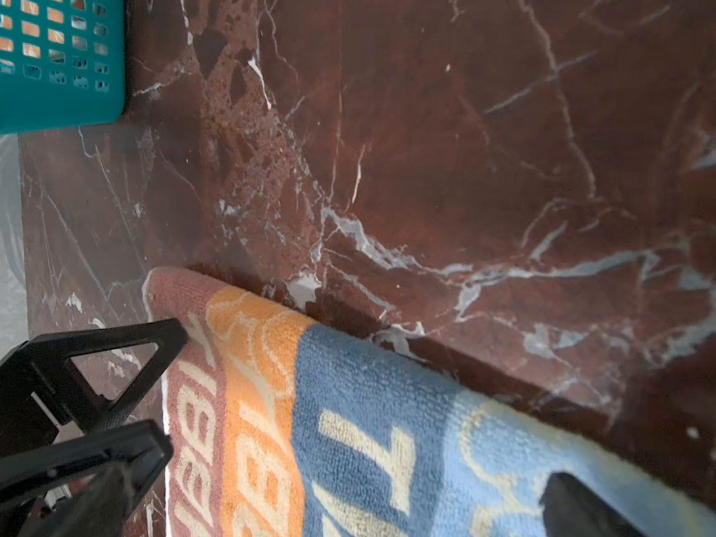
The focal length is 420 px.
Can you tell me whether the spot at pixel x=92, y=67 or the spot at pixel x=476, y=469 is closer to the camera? The spot at pixel x=476, y=469.
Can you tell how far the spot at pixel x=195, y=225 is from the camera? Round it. 24cm.
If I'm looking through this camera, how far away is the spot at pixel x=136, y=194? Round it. 29cm.
